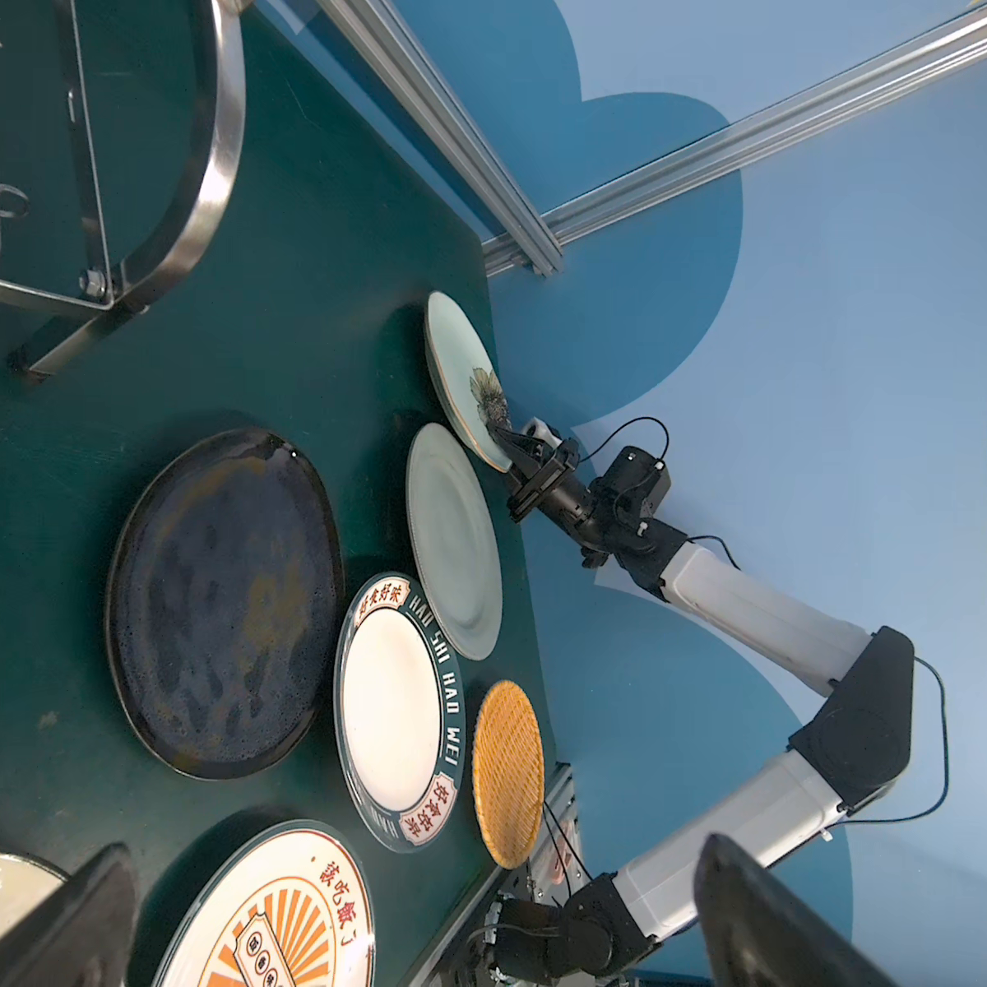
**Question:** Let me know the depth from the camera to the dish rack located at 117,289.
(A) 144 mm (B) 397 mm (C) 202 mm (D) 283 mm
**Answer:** (C)

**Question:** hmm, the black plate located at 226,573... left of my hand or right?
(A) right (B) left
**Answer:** (B)

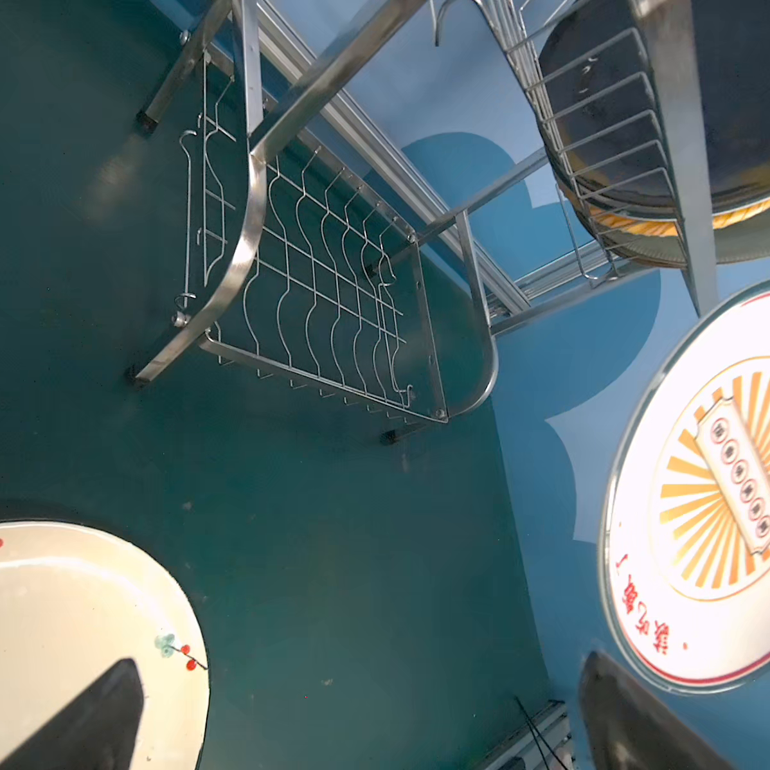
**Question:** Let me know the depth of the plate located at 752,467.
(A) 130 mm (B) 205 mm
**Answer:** (B)

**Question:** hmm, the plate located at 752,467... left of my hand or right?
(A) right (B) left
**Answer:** (A)

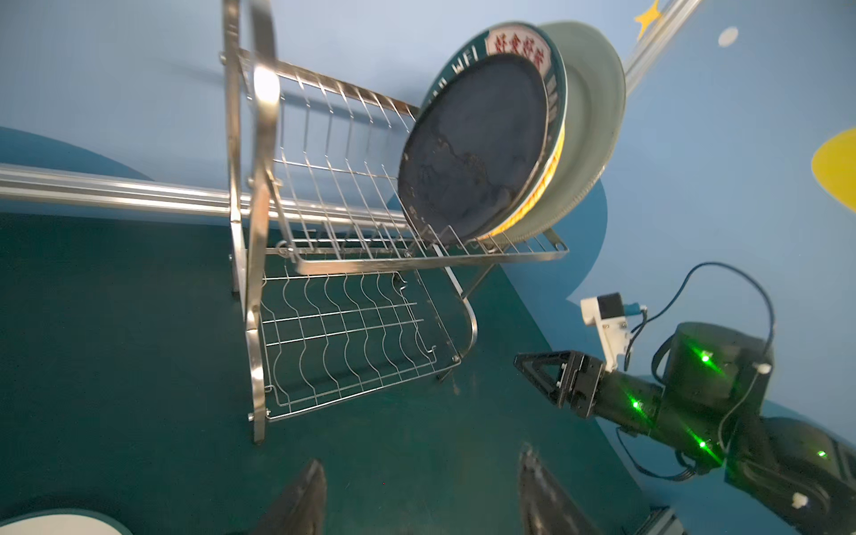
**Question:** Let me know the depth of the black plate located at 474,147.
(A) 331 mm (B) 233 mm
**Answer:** (A)

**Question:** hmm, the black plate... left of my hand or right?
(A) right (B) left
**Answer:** (A)

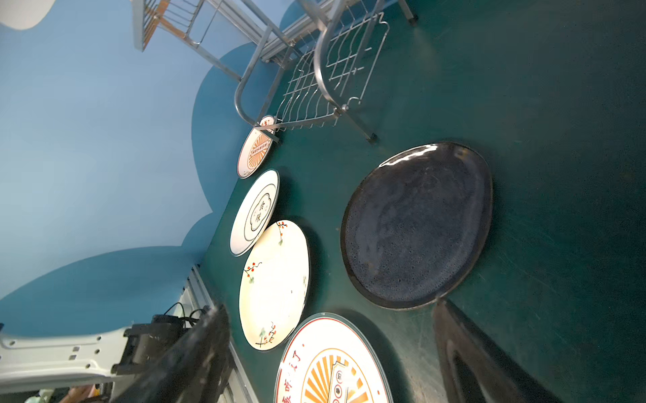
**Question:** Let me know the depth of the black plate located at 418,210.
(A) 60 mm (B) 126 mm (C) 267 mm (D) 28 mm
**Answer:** (C)

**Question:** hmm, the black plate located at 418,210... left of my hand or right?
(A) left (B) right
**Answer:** (B)

